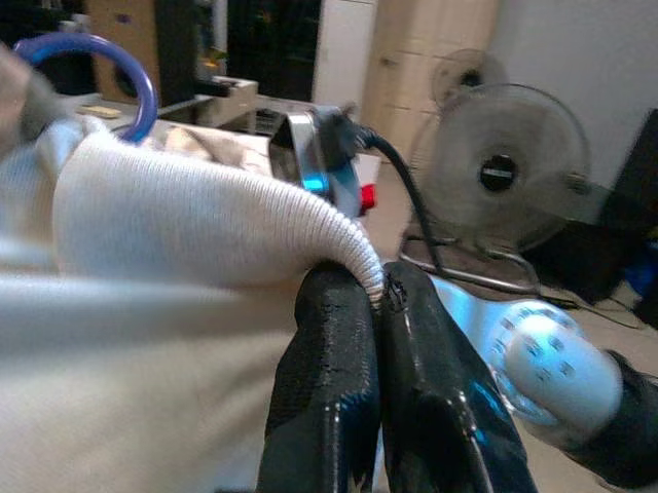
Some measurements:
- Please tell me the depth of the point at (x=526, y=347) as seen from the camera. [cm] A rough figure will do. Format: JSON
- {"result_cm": 23}
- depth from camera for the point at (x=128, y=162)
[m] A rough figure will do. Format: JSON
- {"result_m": 0.08}
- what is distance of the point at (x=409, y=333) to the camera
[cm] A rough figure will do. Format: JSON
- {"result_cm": 7}
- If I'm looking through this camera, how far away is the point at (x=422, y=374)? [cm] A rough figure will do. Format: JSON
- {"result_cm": 6}
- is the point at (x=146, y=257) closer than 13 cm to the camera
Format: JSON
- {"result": true}
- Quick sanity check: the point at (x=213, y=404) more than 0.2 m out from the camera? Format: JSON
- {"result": false}
